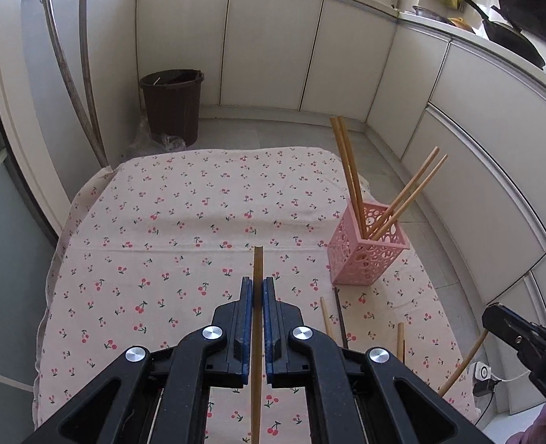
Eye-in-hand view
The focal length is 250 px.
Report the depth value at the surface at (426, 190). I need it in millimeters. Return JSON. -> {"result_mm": 867}
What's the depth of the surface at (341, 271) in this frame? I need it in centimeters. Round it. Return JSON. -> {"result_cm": 32}
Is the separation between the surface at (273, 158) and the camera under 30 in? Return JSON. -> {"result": true}
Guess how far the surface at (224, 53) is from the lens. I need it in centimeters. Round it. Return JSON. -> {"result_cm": 88}
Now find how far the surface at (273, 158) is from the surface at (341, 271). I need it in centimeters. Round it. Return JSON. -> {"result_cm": 29}
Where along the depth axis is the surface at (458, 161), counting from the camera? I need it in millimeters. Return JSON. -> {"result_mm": 679}
